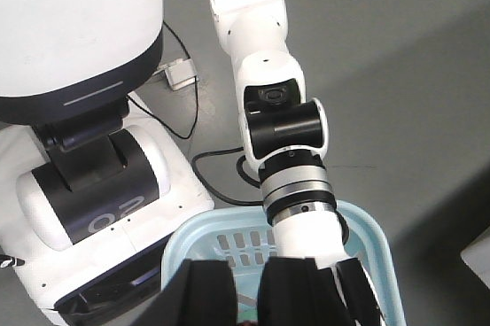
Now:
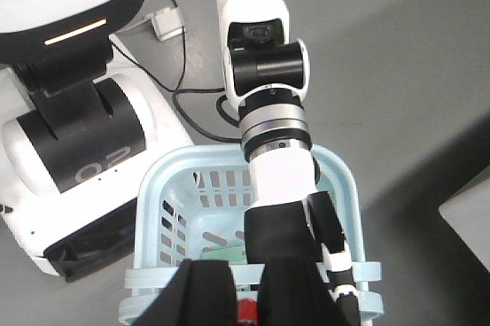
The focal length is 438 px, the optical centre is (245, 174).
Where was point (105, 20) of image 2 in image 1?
[121, 82]
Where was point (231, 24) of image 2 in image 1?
[246, 87]
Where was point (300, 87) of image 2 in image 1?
[320, 145]
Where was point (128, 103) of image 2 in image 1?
[141, 153]
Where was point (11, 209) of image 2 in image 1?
[23, 261]
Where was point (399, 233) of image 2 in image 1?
[417, 280]
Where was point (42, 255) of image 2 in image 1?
[53, 308]
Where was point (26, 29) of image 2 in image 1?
[45, 92]
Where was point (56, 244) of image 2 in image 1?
[68, 295]
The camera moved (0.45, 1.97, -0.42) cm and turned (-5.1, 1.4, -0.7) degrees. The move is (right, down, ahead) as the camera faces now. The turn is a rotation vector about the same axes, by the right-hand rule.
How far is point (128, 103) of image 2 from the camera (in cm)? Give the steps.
In image 1: (141, 153)
Lens distortion: small
Without the rotation = (141, 153) rotated by (5.1, -1.4, 0.7) degrees = (129, 112)
Disparity in y = 112 − 103 = 9 px, too small to triangulate
Depth by eye ≈ 89.9 cm
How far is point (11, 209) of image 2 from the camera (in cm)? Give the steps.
In image 1: (23, 261)
Lens distortion: small
Without the rotation = (23, 261) rotated by (5.1, -1.4, 0.7) degrees = (12, 219)
Disparity in y = 219 − 209 = 10 px
Pixels from centre = 219 − 174 = 45 px
Depth = (focal length × move down − pixels from centre × move ahead) ÷ disparity = (438 × 1.97 − 45 × (-0.42)) ÷ 10 = (862.86 − (-18.9)) ÷ 10 = 881.76 ÷ 10 = 88.2 cm
